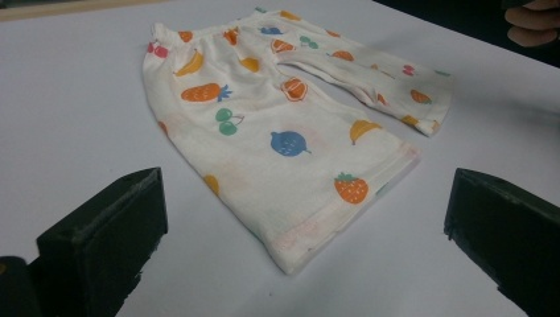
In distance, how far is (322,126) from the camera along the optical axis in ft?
0.814

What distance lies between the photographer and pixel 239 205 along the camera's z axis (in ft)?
0.584

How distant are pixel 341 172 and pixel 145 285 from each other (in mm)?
143

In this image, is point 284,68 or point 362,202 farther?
point 284,68

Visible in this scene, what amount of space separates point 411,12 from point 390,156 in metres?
0.481

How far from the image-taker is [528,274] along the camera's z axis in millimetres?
61

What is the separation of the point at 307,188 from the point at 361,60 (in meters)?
0.234

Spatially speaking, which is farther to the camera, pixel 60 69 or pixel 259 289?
pixel 60 69

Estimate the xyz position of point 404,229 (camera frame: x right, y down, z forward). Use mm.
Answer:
(83, 47, 189)

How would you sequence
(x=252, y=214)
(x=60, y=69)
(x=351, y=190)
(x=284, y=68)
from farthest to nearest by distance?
(x=284, y=68) > (x=60, y=69) > (x=351, y=190) > (x=252, y=214)

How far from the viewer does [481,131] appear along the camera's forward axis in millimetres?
292

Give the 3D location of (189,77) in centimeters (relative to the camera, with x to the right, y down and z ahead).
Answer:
(-8.6, -7.7, 27.0)

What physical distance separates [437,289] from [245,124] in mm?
173

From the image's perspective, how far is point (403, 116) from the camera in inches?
10.94

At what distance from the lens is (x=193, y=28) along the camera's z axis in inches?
14.03

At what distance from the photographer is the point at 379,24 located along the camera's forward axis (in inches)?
18.80

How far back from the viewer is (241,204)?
0.179 meters

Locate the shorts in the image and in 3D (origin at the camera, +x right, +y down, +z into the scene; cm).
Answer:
[278,124], at (-0.2, -2.8, 24.0)
